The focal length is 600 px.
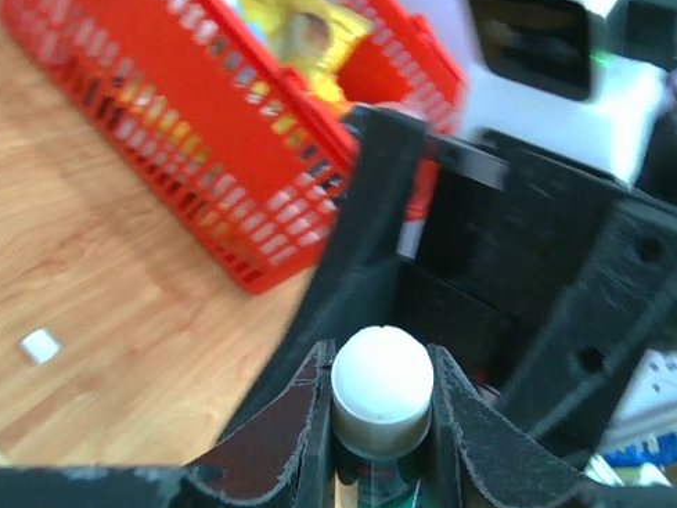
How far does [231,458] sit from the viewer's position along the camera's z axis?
3.11 inches

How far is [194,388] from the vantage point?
0.565 meters

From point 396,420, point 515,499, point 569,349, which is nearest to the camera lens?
point 515,499

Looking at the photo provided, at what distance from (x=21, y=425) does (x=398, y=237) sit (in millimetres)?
389

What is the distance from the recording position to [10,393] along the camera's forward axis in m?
0.466

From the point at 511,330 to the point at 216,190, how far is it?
1.479ft

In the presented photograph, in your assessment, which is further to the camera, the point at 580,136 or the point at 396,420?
the point at 580,136

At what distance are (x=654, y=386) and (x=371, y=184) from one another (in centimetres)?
41.4

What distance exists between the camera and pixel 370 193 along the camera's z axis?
192 mm

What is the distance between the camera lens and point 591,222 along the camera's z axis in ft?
0.552

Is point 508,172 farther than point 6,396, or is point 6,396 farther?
point 6,396

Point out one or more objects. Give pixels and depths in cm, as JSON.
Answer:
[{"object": "red basket", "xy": [208, 168], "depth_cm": 59.1}, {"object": "green-and-white glue stick", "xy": [382, 424], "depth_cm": 9.7}, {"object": "small white cap", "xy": [40, 346], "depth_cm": 49.3}]

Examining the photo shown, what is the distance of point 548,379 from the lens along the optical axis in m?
0.156

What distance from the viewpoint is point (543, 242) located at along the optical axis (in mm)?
179

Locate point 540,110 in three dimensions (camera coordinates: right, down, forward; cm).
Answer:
(6.4, -4.5, 18.5)

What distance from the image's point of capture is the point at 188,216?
64.3 centimetres

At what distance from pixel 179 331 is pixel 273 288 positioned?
5.45 inches

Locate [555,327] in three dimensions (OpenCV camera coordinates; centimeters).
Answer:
(5.9, 2.0, 15.8)
